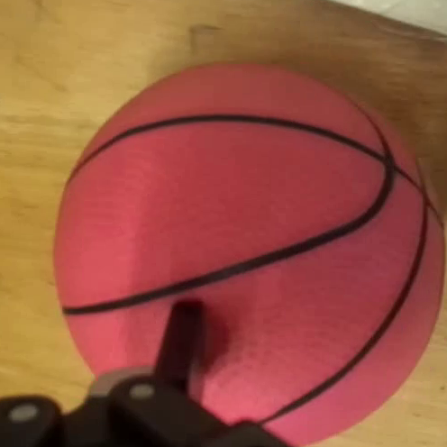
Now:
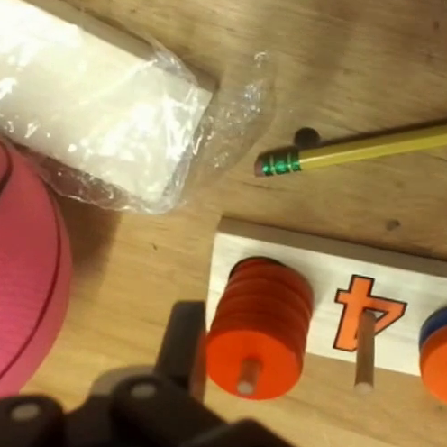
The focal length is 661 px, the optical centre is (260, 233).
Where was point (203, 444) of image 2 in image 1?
on the gripper
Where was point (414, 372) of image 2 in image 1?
out of view
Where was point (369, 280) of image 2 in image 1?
out of view
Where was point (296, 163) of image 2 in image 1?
out of view
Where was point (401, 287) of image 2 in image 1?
out of view
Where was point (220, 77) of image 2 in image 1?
out of view
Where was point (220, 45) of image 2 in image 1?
out of view
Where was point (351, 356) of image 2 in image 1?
out of view
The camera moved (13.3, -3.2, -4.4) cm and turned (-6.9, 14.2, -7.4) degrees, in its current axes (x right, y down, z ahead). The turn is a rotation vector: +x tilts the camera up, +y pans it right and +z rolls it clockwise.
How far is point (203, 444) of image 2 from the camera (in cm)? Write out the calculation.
Same point in image 1: it moves with the camera, so can't triangulate
Depth by eye ≈ 9.3 cm
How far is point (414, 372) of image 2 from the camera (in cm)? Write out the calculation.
Same point in image 1: out of view, so can't triangulate
Depth by eye ≈ 29.0 cm
